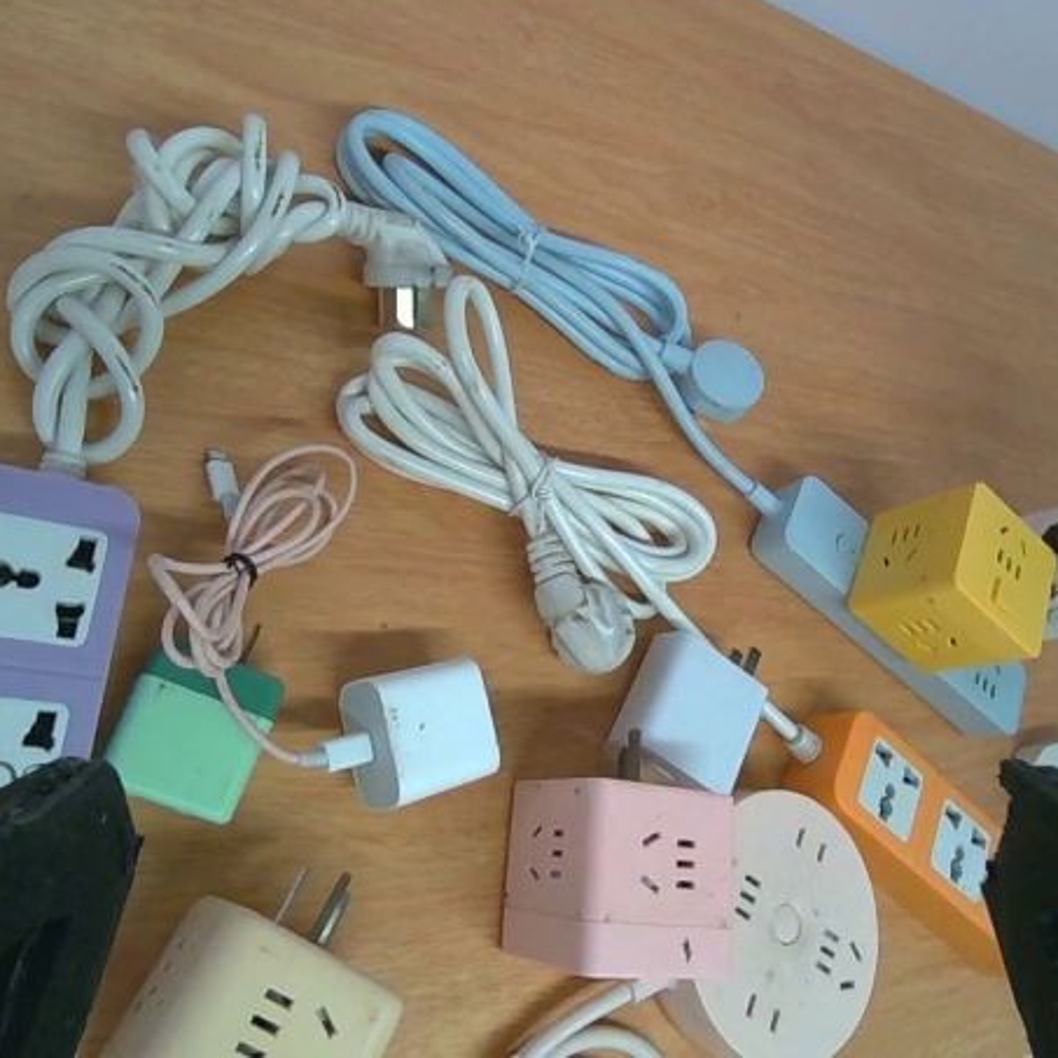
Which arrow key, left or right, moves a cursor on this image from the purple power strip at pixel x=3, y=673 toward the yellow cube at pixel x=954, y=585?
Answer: right
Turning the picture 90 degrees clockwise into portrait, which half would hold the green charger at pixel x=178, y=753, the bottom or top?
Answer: top
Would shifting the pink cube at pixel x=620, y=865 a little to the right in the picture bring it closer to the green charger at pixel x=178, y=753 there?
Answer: no
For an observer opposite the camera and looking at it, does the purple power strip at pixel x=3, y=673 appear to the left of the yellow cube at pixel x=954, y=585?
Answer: no
